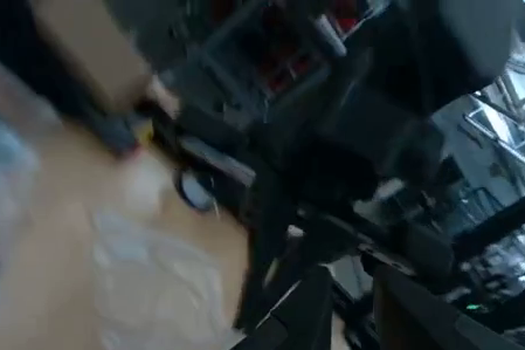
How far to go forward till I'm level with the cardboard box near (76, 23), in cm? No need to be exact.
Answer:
Roughly 29 cm.
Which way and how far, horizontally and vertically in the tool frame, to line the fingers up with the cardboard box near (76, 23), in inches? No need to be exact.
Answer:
Left 9 in, up 4 in.
